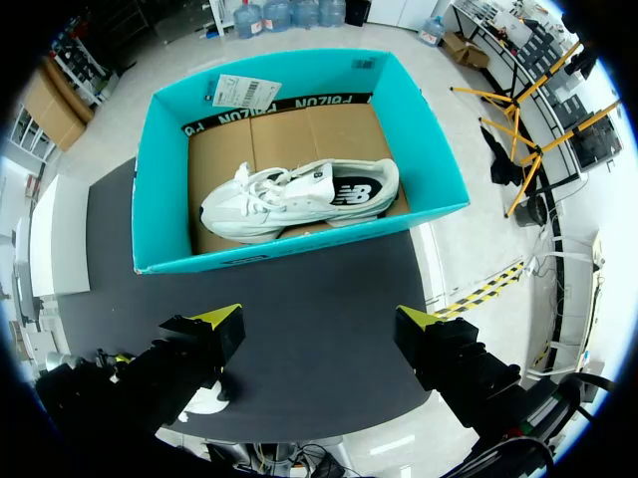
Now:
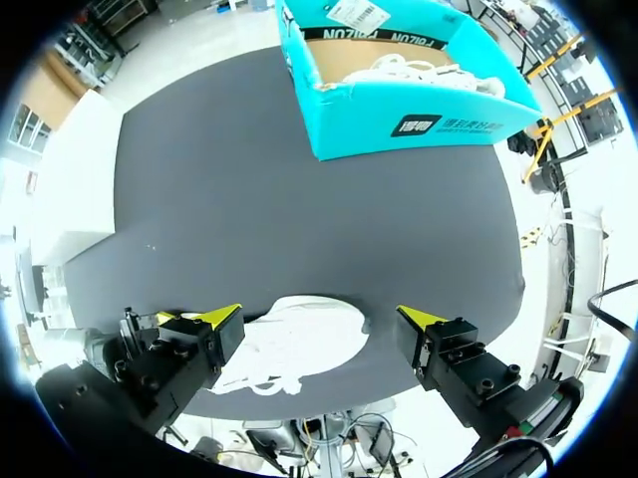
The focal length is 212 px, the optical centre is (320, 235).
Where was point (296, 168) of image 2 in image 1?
[182, 276]
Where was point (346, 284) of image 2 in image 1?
hidden
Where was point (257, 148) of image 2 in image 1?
hidden
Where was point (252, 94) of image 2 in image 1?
hidden
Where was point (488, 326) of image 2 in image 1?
[374, 412]
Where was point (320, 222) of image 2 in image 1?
hidden
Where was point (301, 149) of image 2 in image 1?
hidden
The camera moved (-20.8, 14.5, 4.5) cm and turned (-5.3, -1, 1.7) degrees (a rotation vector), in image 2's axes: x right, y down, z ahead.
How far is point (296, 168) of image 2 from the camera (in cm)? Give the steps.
Match in image 1: (182, 276)
Lens distortion: too large to triangulate
Estimated depth ≈ 28.4 cm
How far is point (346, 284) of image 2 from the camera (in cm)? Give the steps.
Match in image 1: hidden, so can't triangulate
Estimated depth ≈ 27.9 cm
